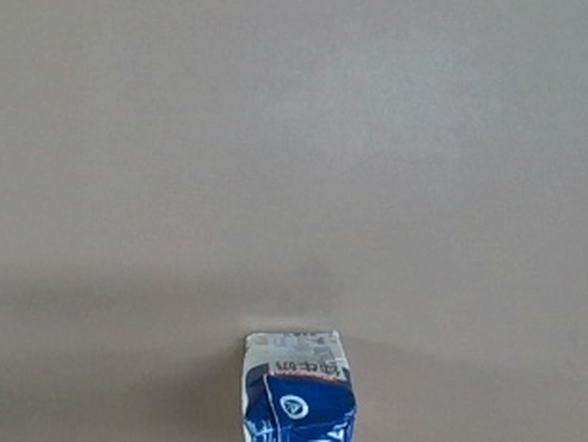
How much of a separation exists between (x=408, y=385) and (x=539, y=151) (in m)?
0.214

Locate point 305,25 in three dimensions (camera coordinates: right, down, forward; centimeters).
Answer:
(0.8, -14.8, 58.9)

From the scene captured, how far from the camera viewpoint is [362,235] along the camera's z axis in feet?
1.967

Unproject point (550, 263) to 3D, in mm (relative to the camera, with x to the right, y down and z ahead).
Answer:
(206, 36, 606)

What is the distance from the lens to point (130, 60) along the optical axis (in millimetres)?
586

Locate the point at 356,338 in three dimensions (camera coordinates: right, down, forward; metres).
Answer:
(0.051, 0.097, 0.604)

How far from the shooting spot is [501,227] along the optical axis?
603mm

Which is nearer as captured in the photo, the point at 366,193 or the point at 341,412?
the point at 341,412

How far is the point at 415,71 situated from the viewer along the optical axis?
593mm

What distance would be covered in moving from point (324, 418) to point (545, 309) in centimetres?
26.8

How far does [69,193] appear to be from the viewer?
0.590 metres

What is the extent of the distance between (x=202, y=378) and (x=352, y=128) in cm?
23.6

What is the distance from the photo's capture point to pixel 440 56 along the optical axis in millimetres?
593

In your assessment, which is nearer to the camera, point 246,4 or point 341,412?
point 341,412

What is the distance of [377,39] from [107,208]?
0.250m

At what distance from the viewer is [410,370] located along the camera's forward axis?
60.7cm

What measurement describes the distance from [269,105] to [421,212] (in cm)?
14.7

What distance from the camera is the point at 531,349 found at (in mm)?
610

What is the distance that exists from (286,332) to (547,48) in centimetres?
29.9

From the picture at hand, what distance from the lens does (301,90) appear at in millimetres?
591
